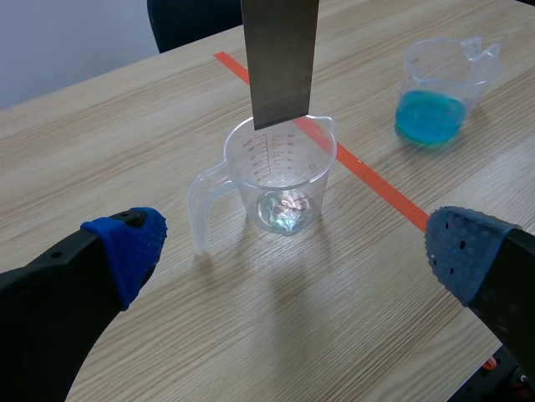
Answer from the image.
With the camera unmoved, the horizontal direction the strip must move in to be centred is left.
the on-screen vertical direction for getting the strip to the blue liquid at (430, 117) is up
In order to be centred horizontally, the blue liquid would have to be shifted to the left.
